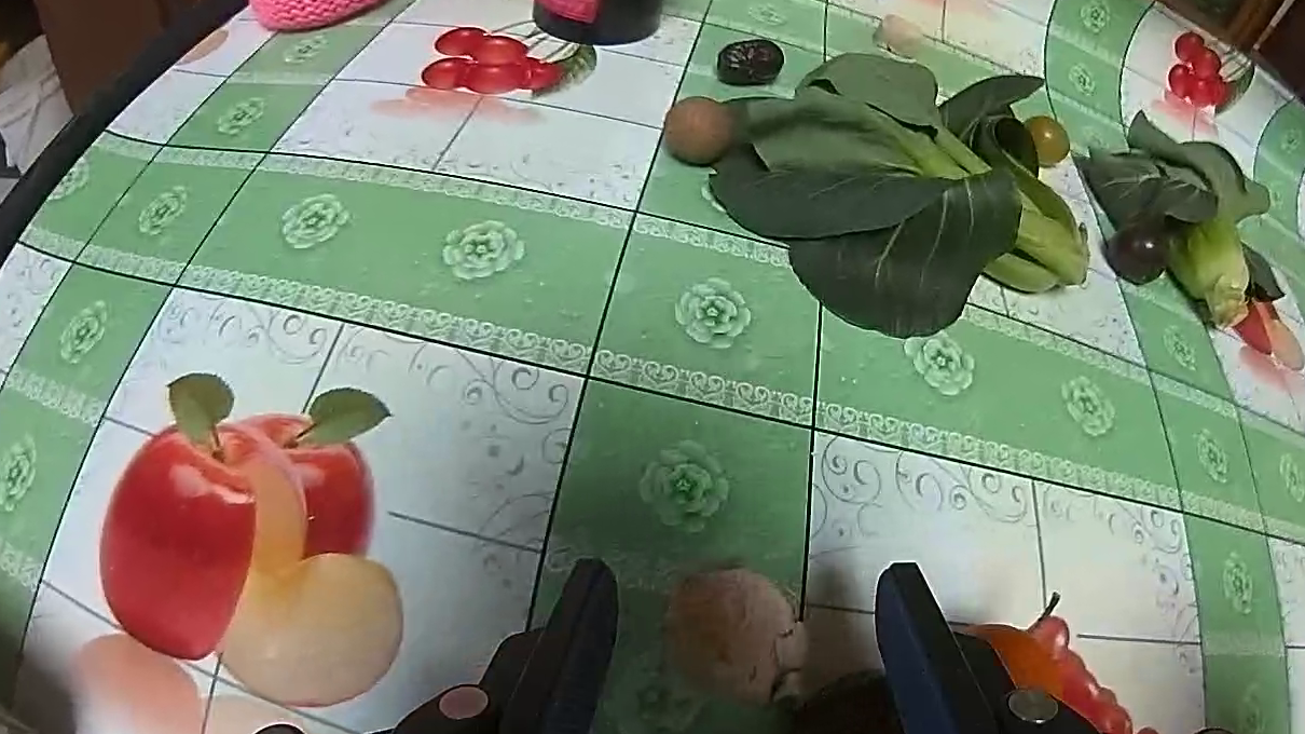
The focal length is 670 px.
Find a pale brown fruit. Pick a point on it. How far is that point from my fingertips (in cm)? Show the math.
Where the fingertips would meet: at (742, 596), depth ≈ 13.1 cm
Pale brown fruit: at (737, 635), depth ≈ 13.9 cm
Forward = object depth - fingertip depth = 13.9 - 13.1 = 0.8 cm
Right of the fingertips ≈ -0.1 cm
Down from the fingertips ≈ 1.1 cm
Distance = sqrt(forward^2 + right^2 + down^2) = sqrt(0.8^2 + (-0.1)^2 + 1.1^2) = 1.4 cm
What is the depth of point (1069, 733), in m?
0.07
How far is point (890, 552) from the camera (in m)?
0.16
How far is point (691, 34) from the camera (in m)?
0.26
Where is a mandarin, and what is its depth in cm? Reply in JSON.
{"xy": [1022, 651], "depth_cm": 15.1}
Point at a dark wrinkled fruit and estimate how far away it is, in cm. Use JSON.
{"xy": [845, 726], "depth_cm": 12.7}
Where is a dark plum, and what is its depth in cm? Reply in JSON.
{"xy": [1141, 252], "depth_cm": 23.6}
